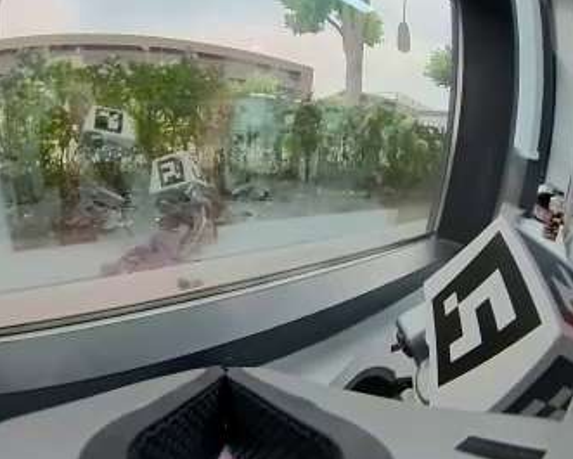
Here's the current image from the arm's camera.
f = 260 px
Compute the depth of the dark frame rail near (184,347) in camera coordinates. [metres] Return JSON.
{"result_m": 0.204}
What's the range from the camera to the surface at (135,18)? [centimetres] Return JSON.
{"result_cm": 17.6}
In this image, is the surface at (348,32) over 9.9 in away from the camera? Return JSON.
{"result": true}
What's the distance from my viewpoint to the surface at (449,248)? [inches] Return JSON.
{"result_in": 22.3}
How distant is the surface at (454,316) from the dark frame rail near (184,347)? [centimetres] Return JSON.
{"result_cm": 20.0}
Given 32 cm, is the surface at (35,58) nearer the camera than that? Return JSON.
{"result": true}
